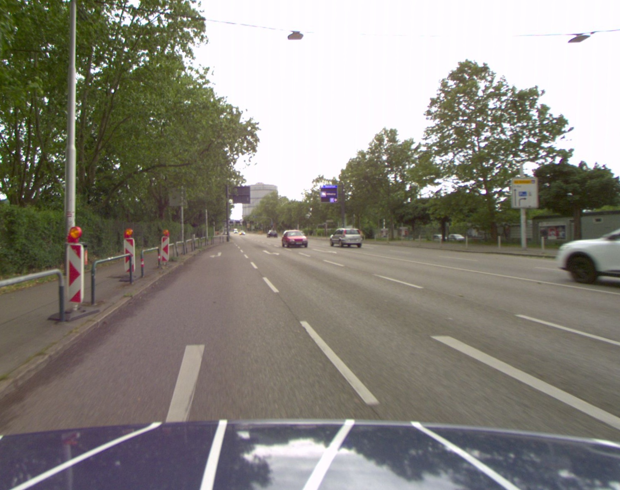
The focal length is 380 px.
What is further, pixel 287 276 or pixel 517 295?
pixel 287 276

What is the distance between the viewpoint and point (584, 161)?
88.8ft

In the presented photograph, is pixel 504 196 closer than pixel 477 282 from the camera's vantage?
No

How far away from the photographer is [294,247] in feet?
99.8

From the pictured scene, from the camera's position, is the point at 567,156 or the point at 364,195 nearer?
the point at 567,156

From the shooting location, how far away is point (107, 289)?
9302 mm

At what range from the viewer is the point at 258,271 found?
47.7ft

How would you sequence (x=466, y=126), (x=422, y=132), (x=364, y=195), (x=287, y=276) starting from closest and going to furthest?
1. (x=287, y=276)
2. (x=466, y=126)
3. (x=422, y=132)
4. (x=364, y=195)

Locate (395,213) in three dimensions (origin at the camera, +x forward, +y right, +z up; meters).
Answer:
(47.53, 9.26, 3.71)

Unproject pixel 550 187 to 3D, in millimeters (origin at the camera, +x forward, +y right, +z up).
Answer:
(27116, 14218, 3631)

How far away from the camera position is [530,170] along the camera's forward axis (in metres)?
31.2

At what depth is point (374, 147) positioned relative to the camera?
155ft

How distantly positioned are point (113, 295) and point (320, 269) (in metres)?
8.47

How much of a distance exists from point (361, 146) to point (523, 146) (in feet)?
73.8

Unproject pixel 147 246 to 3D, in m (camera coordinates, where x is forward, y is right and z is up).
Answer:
(27.61, -12.91, -0.14)

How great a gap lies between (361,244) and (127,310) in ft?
77.0

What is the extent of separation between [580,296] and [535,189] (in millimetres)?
18102

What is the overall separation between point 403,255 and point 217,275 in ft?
39.7

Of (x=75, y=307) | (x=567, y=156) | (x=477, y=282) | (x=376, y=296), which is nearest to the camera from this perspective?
(x=75, y=307)

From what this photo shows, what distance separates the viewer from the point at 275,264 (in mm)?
17014

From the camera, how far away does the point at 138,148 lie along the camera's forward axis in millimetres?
19427

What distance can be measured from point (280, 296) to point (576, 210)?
2389cm

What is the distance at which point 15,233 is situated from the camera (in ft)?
31.2
